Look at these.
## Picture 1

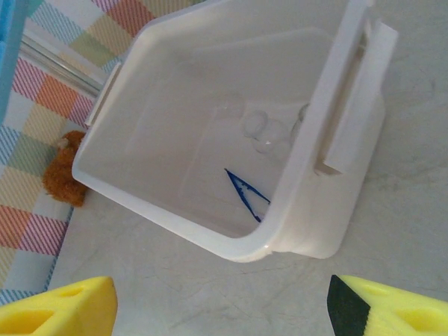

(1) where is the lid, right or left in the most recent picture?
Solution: Left.
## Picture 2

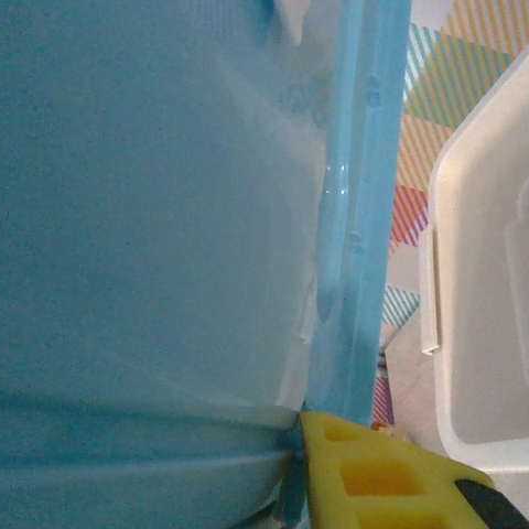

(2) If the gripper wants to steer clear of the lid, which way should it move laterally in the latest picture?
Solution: Left.
